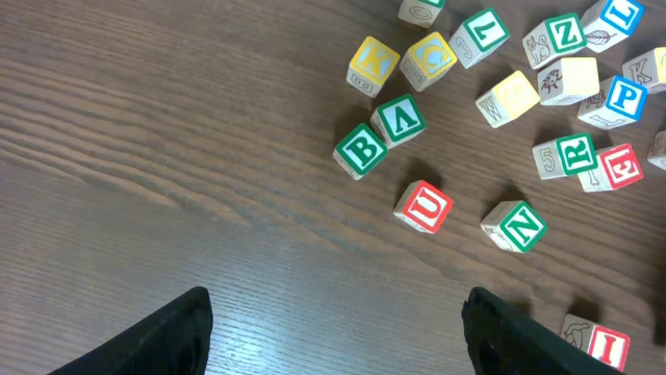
(1) what is distance of the spot at <470, 164> to the camera
Answer in a sentence.
Solution: That's 0.289 m.
(2) In this picture, how far from the camera is the spot at <242, 177>? Tell me briefly.
Solution: 0.276 m.
(3) How far into the scene is the spot at <230, 268>, counting from the camera? Tell me briefly.
Solution: 0.270 m, roughly.
(4) Kindly provide the distance between the spot at <575, 288> and the spot at <335, 135>. Tell me briefly.
Solution: Close to 0.242 m.
